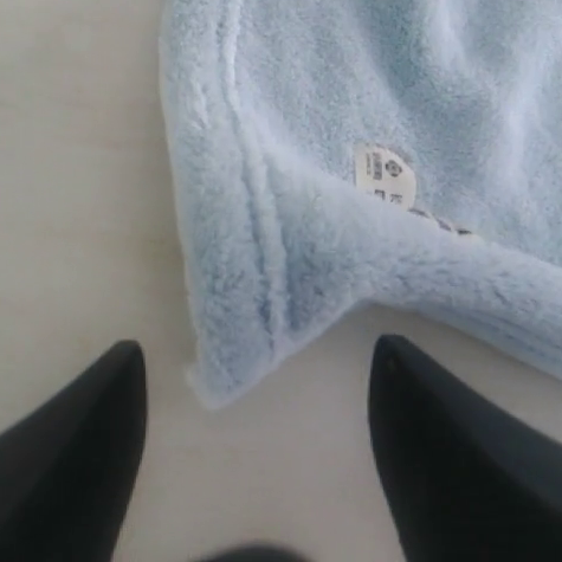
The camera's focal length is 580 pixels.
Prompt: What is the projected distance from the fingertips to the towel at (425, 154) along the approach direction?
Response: 89 mm

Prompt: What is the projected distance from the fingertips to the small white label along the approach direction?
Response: 79 mm

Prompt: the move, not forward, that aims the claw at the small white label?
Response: 38 mm to the right / 30 mm up

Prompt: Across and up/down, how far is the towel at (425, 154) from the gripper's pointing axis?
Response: 52 mm to the right / 35 mm up

